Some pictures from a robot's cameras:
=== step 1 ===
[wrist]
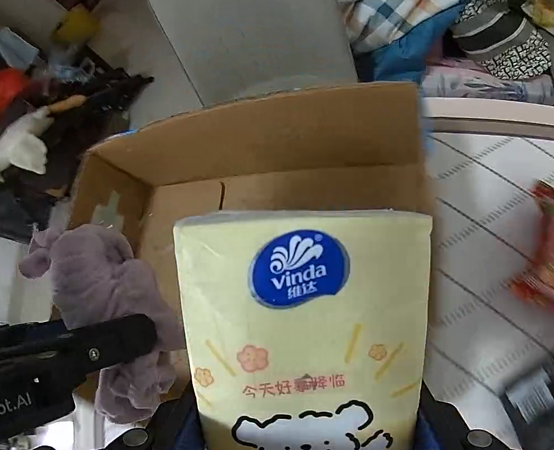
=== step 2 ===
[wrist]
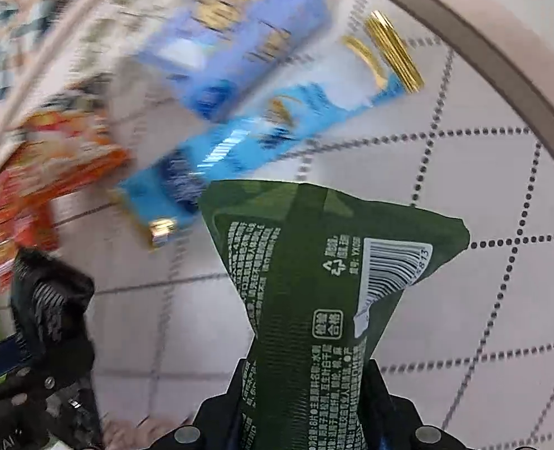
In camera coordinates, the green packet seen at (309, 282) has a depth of 88mm.
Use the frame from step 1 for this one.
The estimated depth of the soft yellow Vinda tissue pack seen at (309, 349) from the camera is 78mm.
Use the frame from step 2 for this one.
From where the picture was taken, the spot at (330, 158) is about 149mm away.
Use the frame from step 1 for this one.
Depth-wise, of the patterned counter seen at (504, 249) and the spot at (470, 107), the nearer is the patterned counter seen at (504, 249).
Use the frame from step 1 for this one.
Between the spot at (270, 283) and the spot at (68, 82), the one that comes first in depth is the spot at (270, 283).
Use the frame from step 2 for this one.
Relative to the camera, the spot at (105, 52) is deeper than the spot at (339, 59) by 51mm.
